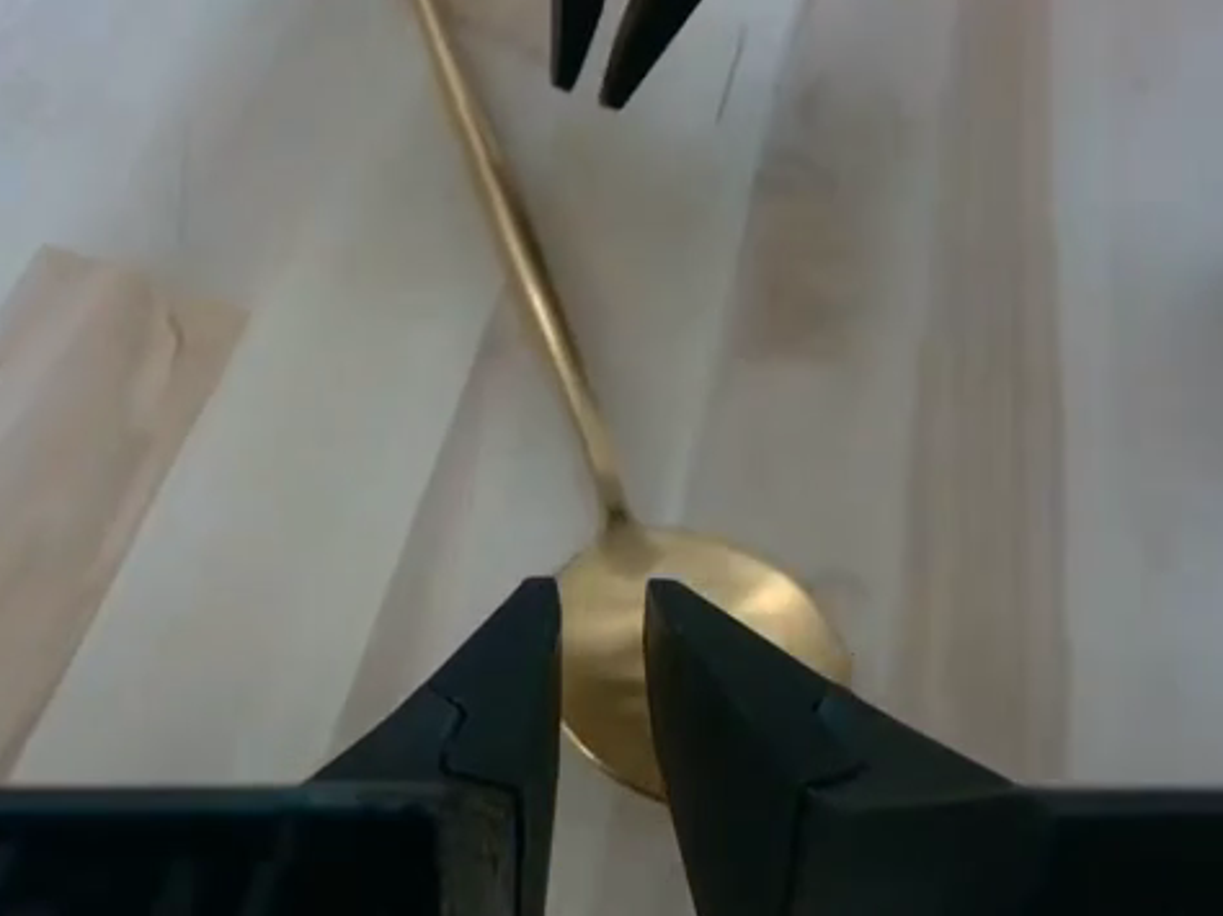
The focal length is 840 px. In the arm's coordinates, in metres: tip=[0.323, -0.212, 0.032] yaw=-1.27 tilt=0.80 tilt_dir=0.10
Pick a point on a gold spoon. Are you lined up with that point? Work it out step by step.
Gold spoon: pixel (638, 553)
Going straight down, the gripper lands at: (542, 671)
Offset right in the picture ≈ 0.018 m
Offset up in the picture ≈ 0.021 m
Picture right, in the arm's axes = (cos(yaw), sin(yaw)) = (cos(-1.27), sin(-1.27)) = (0.296, -0.955)
Picture up, in the arm's axes = (-sin(yaw), cos(yaw)) = (0.955, 0.296)
Move = offset right × picture right + offset up × picture up = 0.018 × (0.296, -0.955) + 0.021 × (0.955, 0.296) = (0.025, -0.011) m
Target = tip + move = (0.323, -0.212) + (0.025, -0.011) = (0.348, -0.223) m
Length of the move = √(0.025² + (-0.011)²) = 0.027 m
Lined up (within 0.02 m)? 0.027 ≥ 0.02, so no
